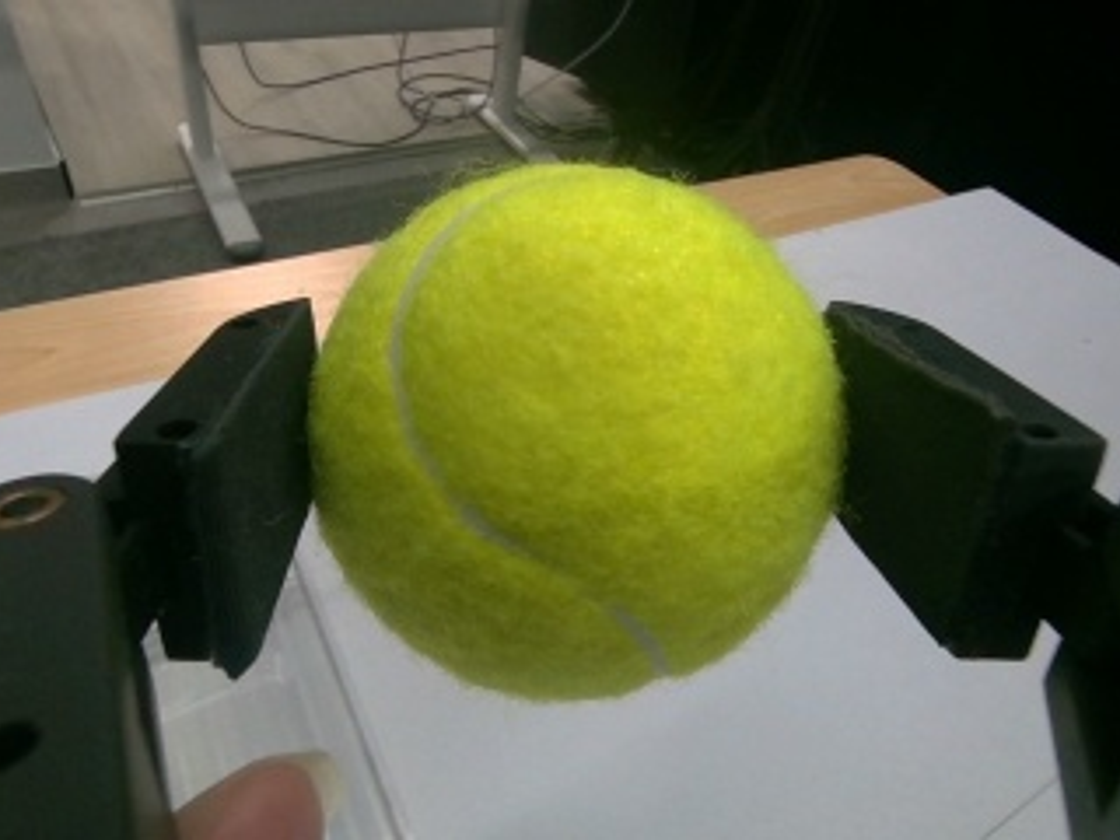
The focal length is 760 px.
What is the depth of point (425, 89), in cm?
222.5
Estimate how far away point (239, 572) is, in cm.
8.2
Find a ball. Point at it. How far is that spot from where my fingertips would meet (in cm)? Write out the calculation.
Where the fingertips would meet: pixel (551, 386), depth ≈ 10.8 cm
Ball: pixel (572, 421), depth ≈ 8.4 cm
Forward = object depth - fingertip depth = 8.4 - 10.8 = -2.4 cm
Right of the fingertips ≈ 0.1 cm
Down from the fingertips ≈ 0.5 cm
Straight-line distance = √(forward² + right² + down²) = √((-2.4)² + 0.1² + 0.5²) = 2.5 cm
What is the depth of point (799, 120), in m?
1.538
